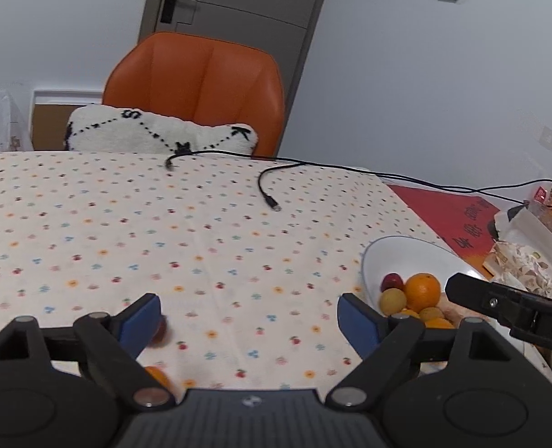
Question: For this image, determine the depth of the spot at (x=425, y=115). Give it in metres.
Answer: 1.05 metres

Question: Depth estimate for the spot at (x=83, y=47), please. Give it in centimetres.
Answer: 120 centimetres

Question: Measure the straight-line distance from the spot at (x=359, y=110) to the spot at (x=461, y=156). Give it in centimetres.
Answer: 55 centimetres

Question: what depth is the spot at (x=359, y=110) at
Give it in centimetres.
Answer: 135 centimetres

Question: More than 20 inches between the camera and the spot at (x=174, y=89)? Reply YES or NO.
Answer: YES

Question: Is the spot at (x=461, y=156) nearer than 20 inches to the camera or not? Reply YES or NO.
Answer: NO

